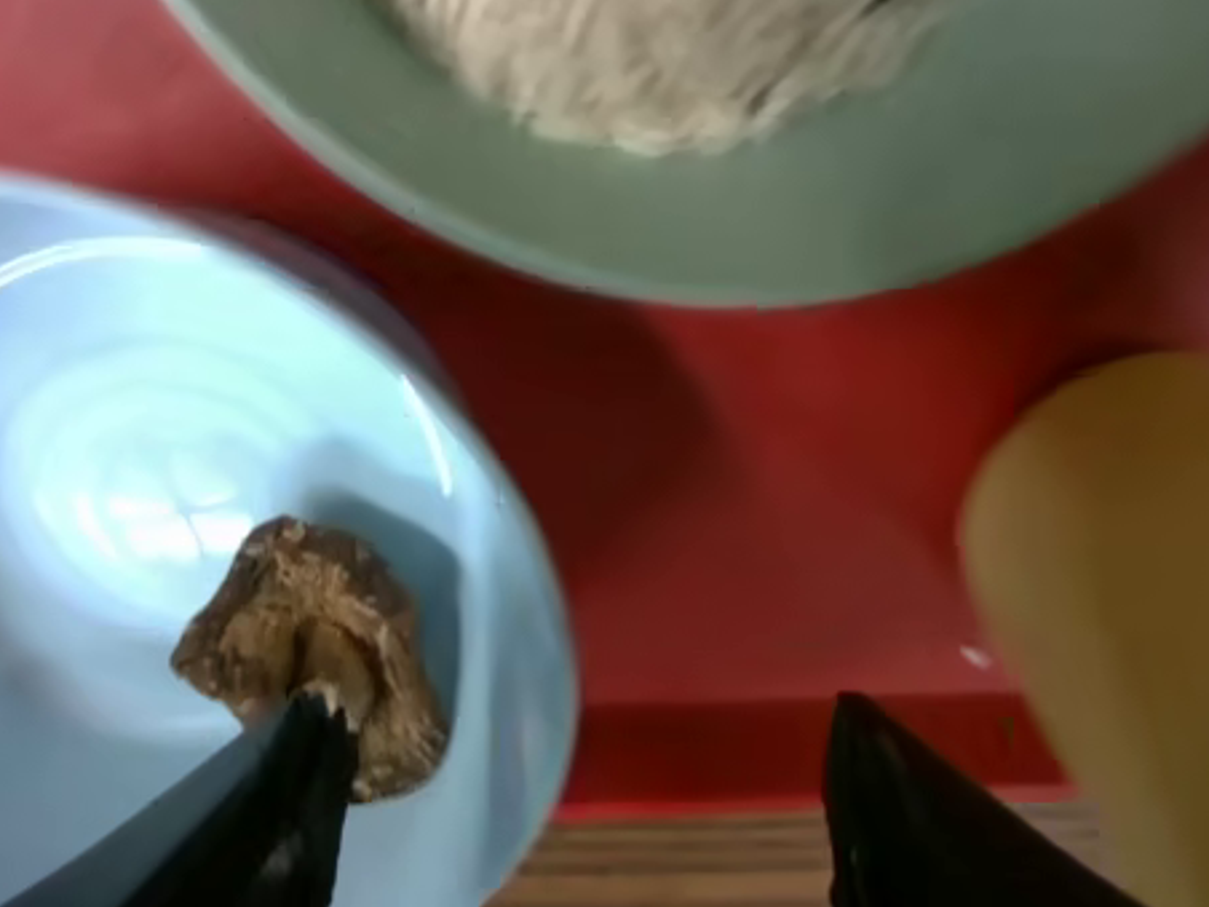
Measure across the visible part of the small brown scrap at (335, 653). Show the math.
Real size ≈ 3.6 cm
Endpoints: (226, 579), (447, 729)
Size in the image = √((447 - 226)² + (729 - 579)²) = 267 px
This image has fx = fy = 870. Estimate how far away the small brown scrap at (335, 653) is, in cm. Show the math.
Distance = focal length · real size / size in the image = 870 · 3.6 / 267 = 11.7 cm
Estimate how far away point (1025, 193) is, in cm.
8.1
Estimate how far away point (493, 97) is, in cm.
10.9
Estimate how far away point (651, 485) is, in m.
0.142
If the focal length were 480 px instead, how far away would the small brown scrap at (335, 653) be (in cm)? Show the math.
Distance = focal length · real size / size in the image = 480 · 3.6 / 267 = 6.5 cm
